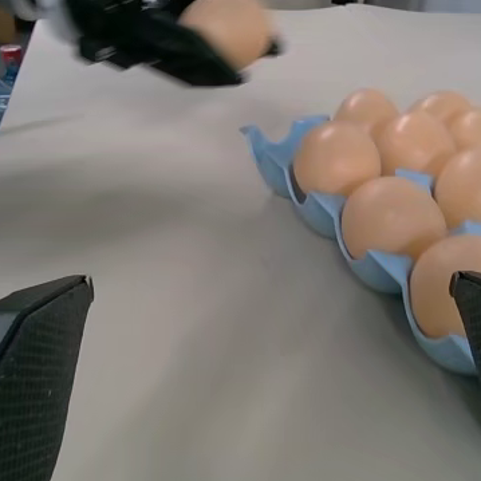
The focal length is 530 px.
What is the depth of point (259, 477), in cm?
16.4
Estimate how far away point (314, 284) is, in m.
0.25
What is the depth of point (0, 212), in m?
0.28
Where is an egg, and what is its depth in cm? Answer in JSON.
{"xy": [391, 216], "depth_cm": 20.5}
